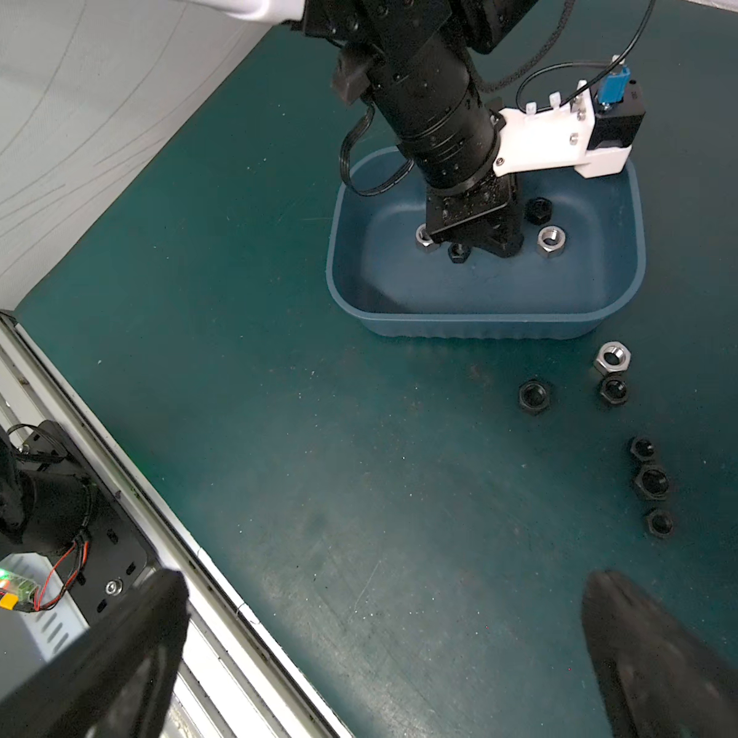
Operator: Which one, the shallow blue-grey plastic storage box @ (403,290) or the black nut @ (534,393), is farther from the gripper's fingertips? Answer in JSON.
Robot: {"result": "shallow blue-grey plastic storage box"}
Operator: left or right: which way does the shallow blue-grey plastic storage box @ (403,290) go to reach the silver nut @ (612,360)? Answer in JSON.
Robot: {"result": "right"}
